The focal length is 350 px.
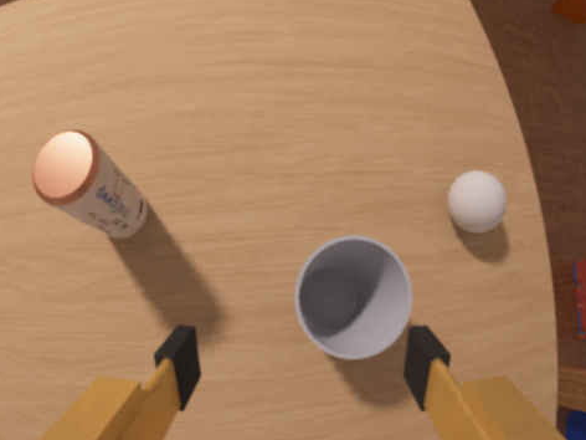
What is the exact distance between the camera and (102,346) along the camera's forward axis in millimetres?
290

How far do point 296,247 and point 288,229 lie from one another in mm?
20

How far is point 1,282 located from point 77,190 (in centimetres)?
21.9

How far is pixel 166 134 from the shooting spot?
0.345m

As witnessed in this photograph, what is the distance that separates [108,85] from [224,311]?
0.935ft

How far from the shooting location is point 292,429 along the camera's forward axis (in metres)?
0.299

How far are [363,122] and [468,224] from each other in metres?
0.160

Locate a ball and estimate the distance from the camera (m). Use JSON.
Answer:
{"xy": [477, 201], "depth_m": 0.315}

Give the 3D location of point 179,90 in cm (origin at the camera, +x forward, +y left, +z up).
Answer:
(35.8, 12.5, 14.4)

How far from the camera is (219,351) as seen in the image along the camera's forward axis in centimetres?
30.7

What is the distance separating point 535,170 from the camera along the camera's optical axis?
1543 mm

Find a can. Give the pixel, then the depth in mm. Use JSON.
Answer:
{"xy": [88, 184], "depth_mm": 195}

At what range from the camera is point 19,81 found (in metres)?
0.333

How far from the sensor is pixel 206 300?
316mm

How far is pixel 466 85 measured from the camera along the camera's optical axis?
0.421 m

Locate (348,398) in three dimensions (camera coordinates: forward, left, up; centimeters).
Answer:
(31.3, -5.4, -17.5)

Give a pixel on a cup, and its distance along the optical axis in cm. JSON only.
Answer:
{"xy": [353, 297], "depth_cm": 33.2}
